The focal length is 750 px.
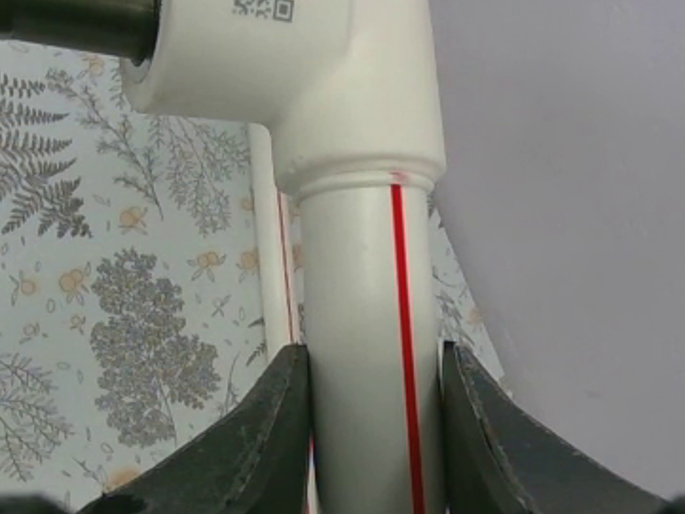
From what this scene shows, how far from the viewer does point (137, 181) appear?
1.719 feet

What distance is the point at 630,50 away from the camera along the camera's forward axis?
1.670ft

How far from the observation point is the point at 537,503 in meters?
0.072

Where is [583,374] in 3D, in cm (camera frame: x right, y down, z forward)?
(21.5, 10.5, 64.8)

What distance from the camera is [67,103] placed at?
504 mm

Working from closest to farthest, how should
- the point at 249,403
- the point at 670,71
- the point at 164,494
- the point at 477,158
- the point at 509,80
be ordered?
the point at 164,494 → the point at 249,403 → the point at 670,71 → the point at 509,80 → the point at 477,158

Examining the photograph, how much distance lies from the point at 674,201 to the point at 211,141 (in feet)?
1.127

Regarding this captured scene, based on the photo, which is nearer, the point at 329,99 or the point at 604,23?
the point at 329,99

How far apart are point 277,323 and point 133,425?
0.426 feet

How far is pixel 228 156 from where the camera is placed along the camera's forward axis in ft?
1.863

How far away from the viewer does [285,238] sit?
58.4 centimetres

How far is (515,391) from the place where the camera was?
71.7cm

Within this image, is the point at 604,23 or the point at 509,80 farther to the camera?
the point at 509,80

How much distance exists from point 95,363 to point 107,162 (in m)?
0.135

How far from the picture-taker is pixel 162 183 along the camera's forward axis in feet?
1.751

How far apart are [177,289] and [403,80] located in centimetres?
41.6

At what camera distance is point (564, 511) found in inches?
2.71

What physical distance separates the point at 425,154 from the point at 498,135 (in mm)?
502

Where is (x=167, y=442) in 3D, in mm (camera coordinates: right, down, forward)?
(-117, 125, 504)

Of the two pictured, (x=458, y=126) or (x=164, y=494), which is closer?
(x=164, y=494)

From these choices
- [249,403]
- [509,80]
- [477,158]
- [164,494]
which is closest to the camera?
[164,494]

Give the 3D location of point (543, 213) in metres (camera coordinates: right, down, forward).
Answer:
(0.169, -0.036, 0.614)

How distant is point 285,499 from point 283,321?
1.570ft
